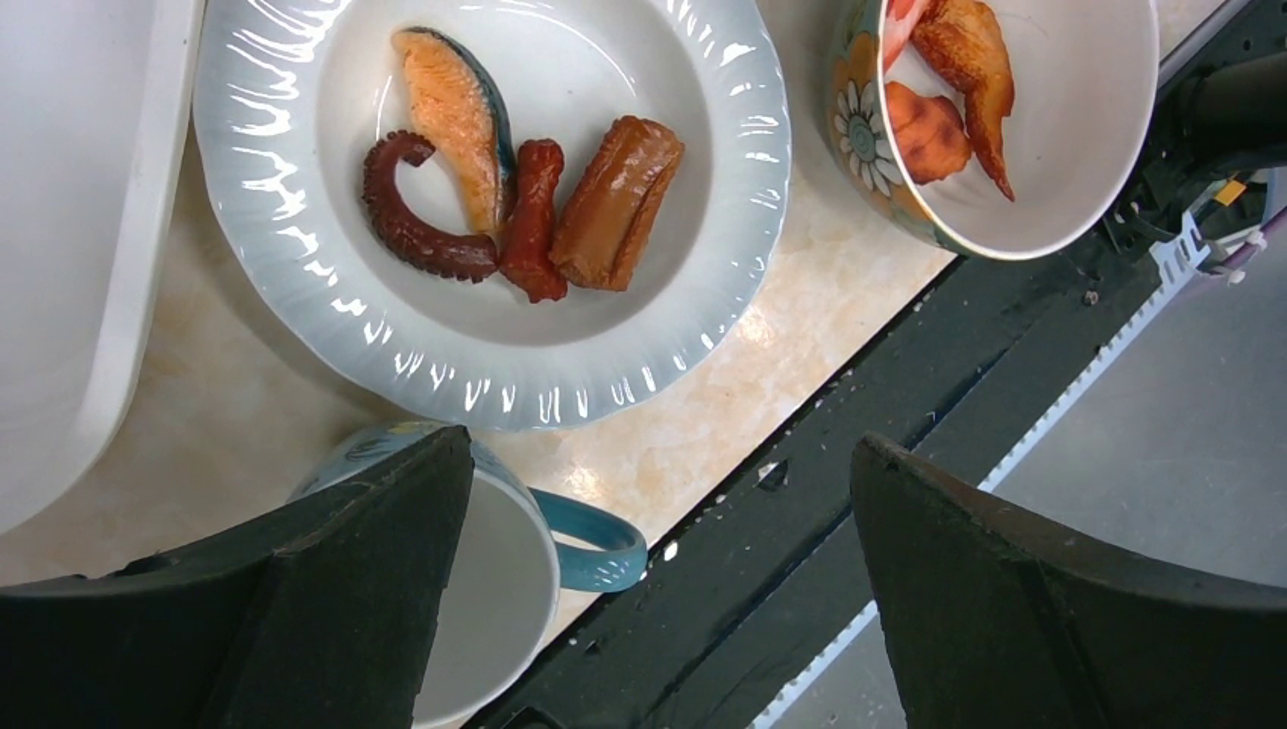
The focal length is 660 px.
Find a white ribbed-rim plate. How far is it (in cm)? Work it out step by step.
Position in the image: (484, 360)
Opposite edges: (217, 214), (782, 214)
Apparent size = 782 - 217 = 565 px
Actual size: about 20.3 cm
Depth = focal length * actual size / apparent size = 660 * 20.3 / 565 = 23.7 cm
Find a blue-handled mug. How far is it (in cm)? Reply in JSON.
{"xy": [512, 568], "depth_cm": 19.8}
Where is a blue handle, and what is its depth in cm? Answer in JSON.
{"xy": [604, 570], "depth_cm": 21.7}
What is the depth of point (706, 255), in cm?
26.9
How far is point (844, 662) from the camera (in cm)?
37.0
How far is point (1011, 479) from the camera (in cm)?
39.5
